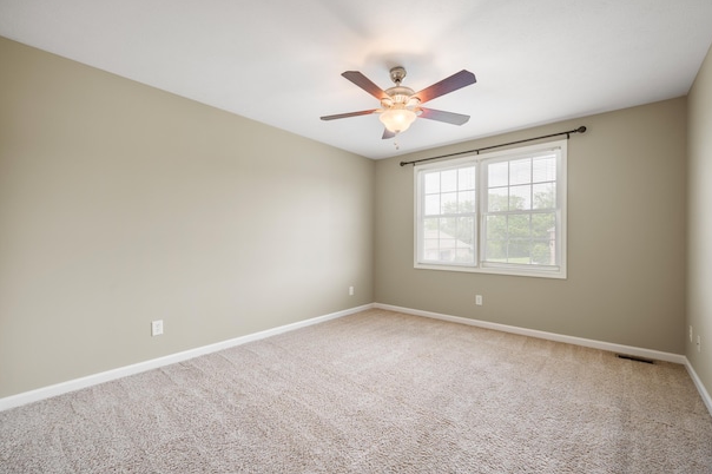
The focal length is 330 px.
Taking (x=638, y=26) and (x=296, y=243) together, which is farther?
(x=296, y=243)

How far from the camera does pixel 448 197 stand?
15.4 ft

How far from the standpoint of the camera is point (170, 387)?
8.47ft

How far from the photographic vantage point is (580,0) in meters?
1.85

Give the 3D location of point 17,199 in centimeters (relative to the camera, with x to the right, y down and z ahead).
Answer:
(-232, -25, 228)

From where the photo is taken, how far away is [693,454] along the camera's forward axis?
1.78 metres

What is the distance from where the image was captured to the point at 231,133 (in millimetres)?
3525

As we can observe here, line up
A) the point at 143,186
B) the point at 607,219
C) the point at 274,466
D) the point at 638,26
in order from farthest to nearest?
the point at 607,219 → the point at 143,186 → the point at 638,26 → the point at 274,466

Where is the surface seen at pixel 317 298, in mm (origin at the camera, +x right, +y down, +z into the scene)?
(-519, 841, 4505)

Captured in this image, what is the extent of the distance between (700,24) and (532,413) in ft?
8.72

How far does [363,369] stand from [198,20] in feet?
9.38

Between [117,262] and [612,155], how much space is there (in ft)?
15.6

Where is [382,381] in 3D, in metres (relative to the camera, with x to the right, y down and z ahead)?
(0.22, 1.18, 2.70)

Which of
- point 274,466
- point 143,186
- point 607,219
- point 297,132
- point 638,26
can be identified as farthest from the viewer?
point 297,132

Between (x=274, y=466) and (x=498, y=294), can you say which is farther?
(x=498, y=294)

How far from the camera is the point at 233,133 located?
11.6 ft

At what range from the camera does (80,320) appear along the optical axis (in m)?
2.55

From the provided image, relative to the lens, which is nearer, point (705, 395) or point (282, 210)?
point (705, 395)

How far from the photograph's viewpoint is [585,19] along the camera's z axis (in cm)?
201

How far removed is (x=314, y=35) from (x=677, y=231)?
362cm

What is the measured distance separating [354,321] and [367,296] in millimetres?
814

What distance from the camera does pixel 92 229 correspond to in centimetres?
260

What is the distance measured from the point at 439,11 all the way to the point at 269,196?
2.61 meters
